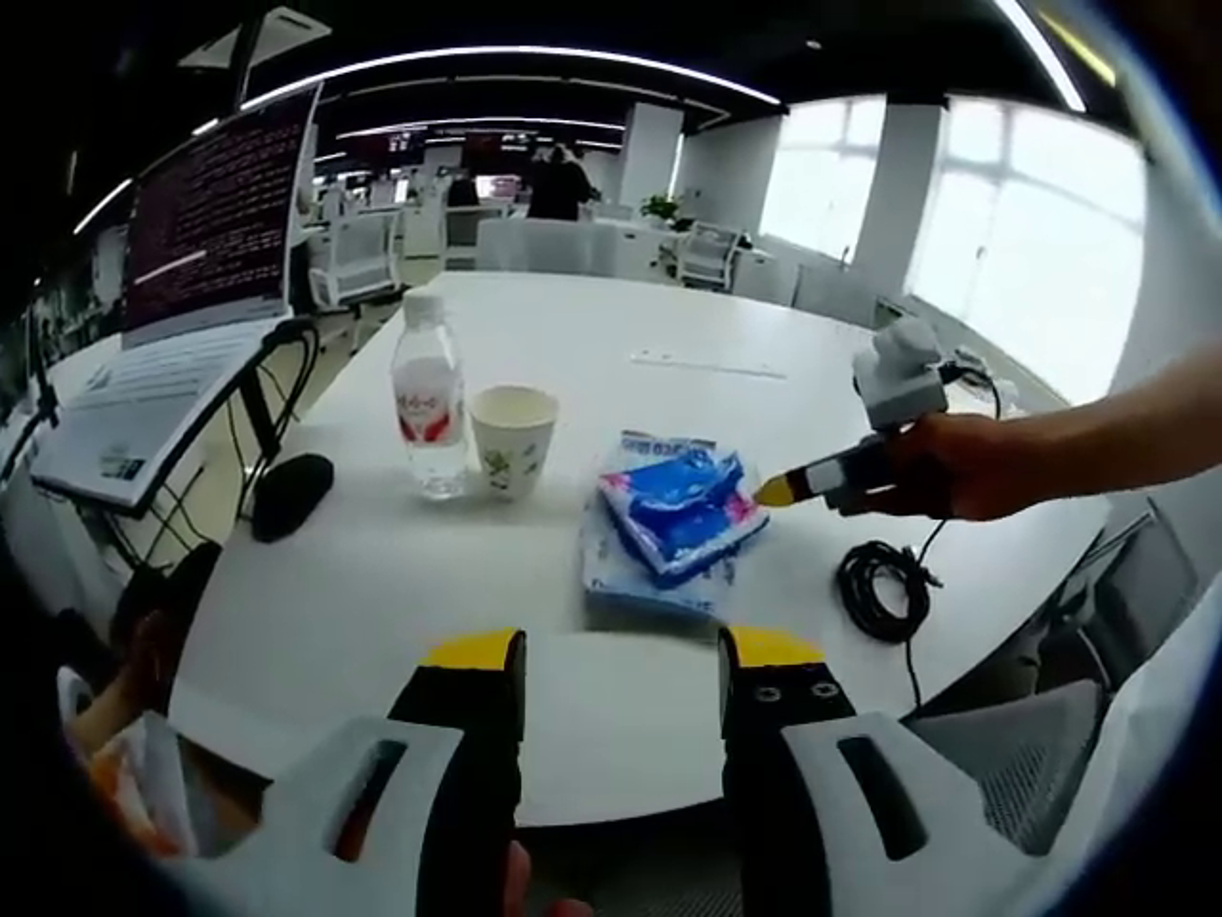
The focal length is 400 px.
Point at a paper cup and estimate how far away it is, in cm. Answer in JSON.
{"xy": [524, 434], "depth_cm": 29.5}
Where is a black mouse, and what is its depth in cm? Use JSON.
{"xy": [294, 486], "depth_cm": 27.0}
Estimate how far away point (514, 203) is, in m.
2.884
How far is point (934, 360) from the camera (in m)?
0.219
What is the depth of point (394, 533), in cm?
28.7
